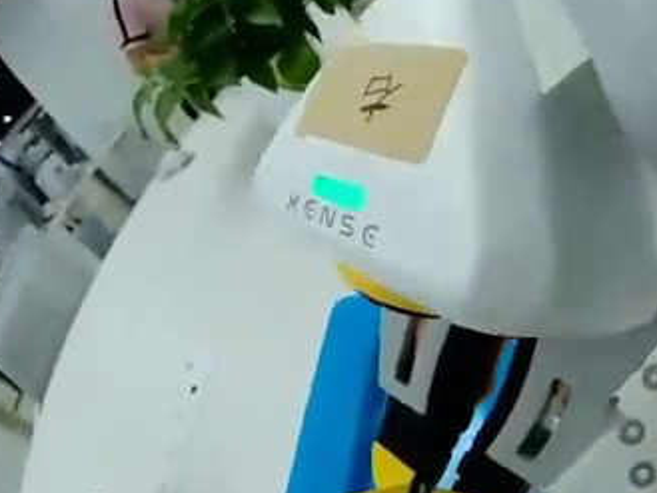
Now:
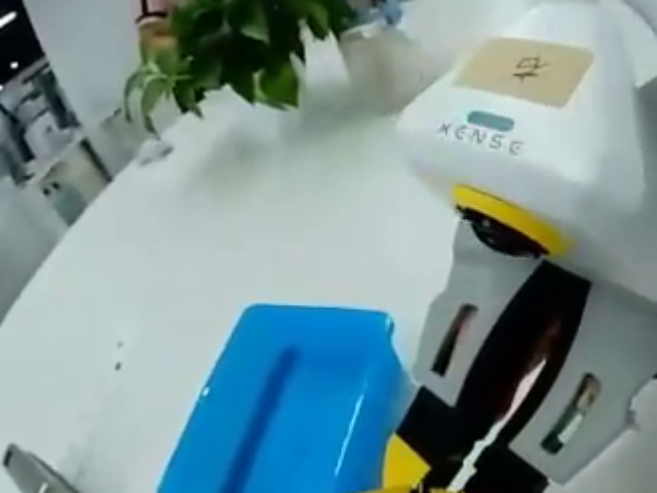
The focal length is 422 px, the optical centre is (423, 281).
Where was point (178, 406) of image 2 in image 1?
[272, 421]
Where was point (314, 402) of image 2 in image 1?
hidden
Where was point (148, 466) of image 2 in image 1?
[253, 490]
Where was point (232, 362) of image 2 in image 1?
[331, 366]
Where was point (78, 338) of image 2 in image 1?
[142, 370]
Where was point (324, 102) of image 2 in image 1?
hidden
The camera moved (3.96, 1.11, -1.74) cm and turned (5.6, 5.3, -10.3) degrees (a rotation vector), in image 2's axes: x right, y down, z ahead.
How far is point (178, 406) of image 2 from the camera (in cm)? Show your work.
Same point in image 1: (272, 421)
Lens distortion: too large to triangulate
Depth by eye ≈ 32.1 cm
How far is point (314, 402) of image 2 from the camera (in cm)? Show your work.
Same point in image 1: hidden, so can't triangulate
Depth by eye ≈ 29.5 cm
